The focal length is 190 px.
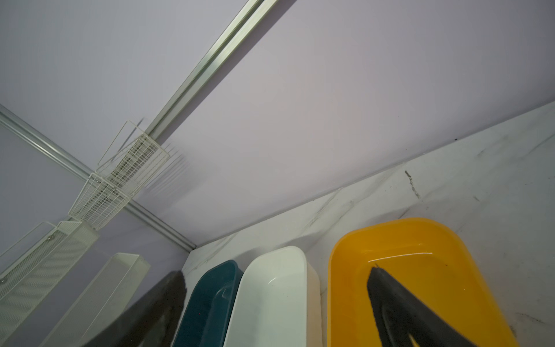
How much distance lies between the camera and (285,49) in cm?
35.2

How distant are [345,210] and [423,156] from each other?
0.597ft

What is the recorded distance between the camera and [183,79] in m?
0.415

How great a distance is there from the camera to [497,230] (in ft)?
0.813

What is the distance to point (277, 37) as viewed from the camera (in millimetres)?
344

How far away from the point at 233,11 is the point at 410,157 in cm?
44.1

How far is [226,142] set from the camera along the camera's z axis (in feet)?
1.643

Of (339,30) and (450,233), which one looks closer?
(450,233)

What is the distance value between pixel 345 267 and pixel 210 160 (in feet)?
1.356

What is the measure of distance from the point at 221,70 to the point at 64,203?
673mm

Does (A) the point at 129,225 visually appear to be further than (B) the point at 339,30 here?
Yes

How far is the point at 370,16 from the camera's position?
0.304m

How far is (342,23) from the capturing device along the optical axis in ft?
1.033

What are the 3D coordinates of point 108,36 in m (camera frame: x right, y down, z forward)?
(-0.333, -0.247, 0.391)

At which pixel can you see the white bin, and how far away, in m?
[279, 285], 0.405 m

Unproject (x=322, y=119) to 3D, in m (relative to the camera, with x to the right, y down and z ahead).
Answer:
(0.102, -0.097, 0.417)

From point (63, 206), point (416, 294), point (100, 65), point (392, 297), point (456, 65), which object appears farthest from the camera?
point (63, 206)

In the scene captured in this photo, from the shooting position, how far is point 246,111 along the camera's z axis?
0.439 meters
